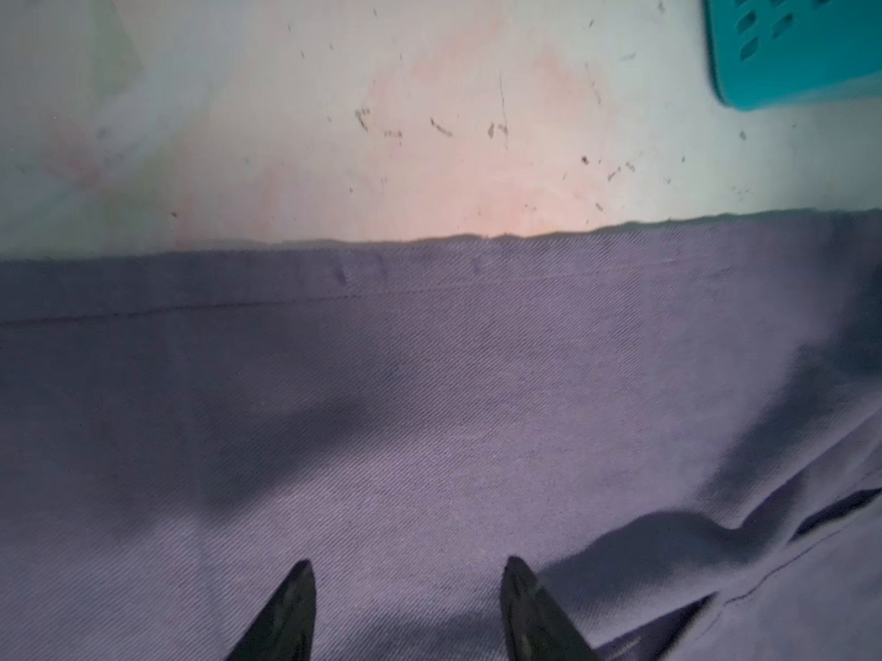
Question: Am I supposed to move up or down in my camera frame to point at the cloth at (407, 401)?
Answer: up

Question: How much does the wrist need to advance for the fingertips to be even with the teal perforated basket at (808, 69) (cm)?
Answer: approximately 12.5 centimeters

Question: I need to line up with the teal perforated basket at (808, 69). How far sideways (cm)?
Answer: 16.9 centimeters to the right

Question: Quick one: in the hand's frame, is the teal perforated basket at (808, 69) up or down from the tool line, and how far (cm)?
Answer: 11.9 centimeters up

